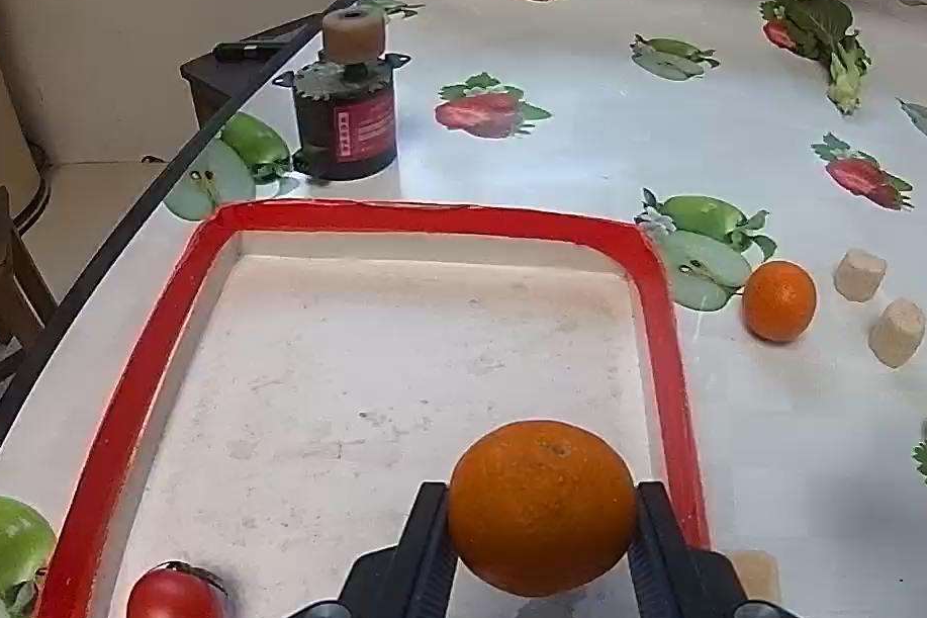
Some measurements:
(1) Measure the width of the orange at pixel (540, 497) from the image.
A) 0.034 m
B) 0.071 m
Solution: A) 0.034 m
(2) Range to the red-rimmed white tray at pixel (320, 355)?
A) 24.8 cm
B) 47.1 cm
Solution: A) 24.8 cm
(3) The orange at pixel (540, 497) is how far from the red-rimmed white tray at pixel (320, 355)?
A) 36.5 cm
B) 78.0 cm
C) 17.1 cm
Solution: C) 17.1 cm
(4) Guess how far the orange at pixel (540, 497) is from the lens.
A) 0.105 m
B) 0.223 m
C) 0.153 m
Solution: A) 0.105 m
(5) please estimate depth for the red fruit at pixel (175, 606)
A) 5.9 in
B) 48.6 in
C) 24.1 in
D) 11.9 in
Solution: A) 5.9 in
